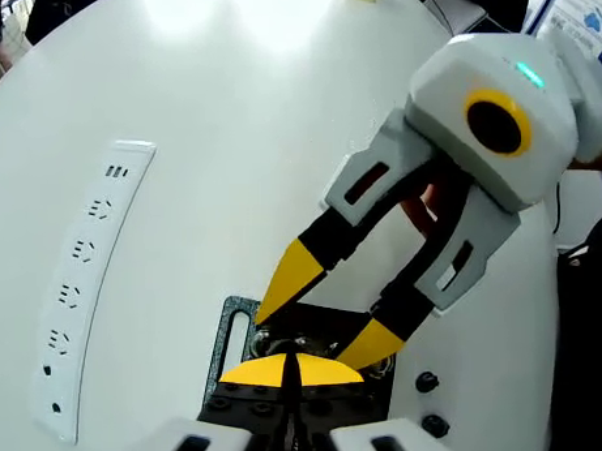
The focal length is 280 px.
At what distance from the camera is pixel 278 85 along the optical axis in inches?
12.51

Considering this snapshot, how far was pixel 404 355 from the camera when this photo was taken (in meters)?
0.195

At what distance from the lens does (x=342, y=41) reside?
1.377 ft

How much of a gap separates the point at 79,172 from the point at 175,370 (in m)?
0.222

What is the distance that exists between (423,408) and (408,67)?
1.686 ft

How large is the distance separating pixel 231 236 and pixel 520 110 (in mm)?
206

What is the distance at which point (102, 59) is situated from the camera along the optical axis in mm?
315

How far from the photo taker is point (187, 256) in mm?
203

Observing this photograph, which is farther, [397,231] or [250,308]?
[397,231]

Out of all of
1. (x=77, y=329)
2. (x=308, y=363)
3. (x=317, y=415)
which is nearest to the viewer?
(x=317, y=415)

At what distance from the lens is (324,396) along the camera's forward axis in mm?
74

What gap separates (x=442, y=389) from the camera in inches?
7.26

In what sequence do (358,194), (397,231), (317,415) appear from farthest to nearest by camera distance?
(397,231)
(358,194)
(317,415)

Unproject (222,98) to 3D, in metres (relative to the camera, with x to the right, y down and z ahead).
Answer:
(-0.092, -0.150, 0.291)

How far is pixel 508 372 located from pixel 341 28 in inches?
24.81

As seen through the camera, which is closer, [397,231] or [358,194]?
[358,194]

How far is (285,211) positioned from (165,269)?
111 millimetres

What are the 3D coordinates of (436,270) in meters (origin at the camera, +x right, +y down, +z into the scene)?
(0.064, 0.021, 0.117)

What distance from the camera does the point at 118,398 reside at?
0.141 metres

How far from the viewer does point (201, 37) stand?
36.3 cm

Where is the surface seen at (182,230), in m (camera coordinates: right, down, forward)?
(-0.098, 0.003, 0.212)

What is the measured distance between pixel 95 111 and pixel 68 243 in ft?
0.609

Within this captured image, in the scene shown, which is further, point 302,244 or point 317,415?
point 302,244
